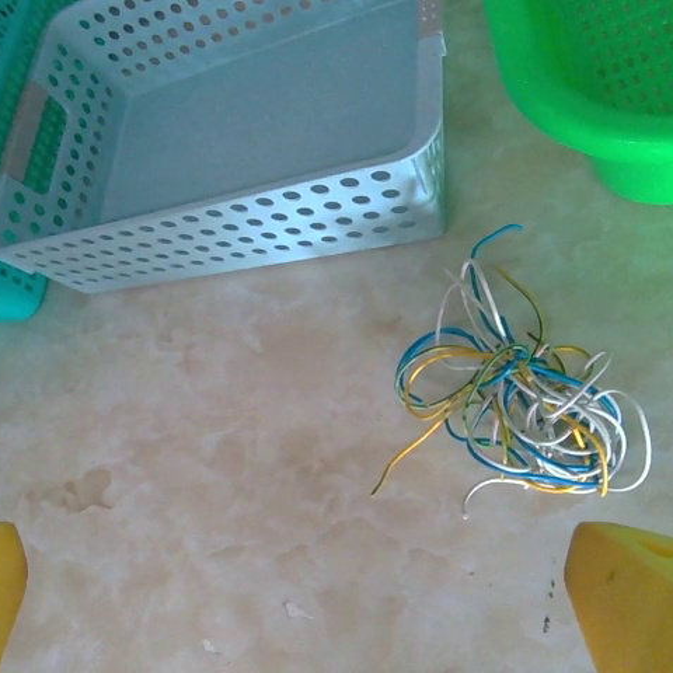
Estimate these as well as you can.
[request] The green basket located at (631, 80): left or right of the hand?
[reply] right
[request] How far is the green basket located at (631, 80) in front of your fingers, counting only the gripper's forward direction? Round it. Don't use digits.
[reply] twenty-three centimetres
